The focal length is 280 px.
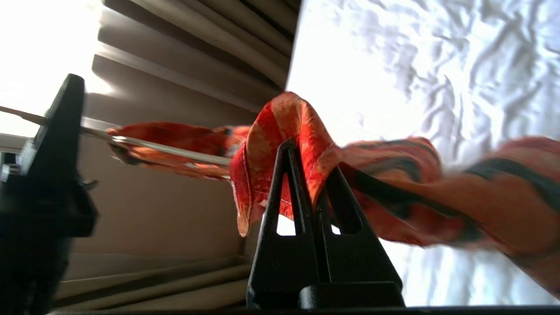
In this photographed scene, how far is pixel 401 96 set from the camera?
77.8 centimetres

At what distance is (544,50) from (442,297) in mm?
580

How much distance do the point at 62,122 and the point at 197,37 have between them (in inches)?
65.01

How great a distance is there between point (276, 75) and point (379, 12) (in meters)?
1.037

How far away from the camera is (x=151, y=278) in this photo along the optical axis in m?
1.343

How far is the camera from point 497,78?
0.637m

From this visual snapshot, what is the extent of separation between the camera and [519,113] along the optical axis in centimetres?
60.2

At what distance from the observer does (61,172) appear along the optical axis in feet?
0.627

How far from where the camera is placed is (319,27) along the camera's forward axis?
39.71 inches

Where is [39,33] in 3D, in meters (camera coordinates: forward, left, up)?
(1.186, 1.026, 0.539)

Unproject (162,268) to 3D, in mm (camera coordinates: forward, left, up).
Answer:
(1418, 601, -546)

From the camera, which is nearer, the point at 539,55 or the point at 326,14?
the point at 539,55

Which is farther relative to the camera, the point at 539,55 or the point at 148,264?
the point at 148,264

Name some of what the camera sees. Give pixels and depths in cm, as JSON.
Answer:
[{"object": "curtain", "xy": [196, 53], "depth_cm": 166.5}]

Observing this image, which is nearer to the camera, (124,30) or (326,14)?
(326,14)

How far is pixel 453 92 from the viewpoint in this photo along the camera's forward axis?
27.43 inches

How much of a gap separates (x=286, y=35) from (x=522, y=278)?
174.3cm

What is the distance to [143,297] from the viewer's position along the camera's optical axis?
4.174ft
